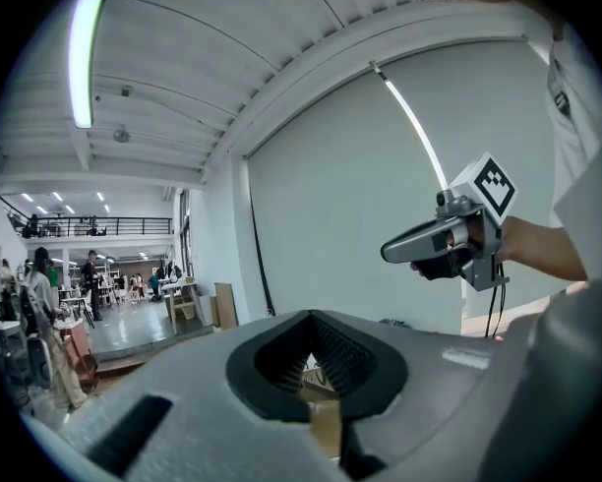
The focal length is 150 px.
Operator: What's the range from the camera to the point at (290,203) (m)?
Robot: 1.351 m
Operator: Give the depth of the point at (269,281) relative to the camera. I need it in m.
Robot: 1.627 m
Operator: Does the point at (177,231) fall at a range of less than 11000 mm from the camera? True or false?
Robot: True
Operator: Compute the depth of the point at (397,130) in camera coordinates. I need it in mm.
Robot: 724 mm
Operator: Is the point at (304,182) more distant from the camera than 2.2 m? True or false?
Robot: False
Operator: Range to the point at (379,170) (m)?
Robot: 0.840 m
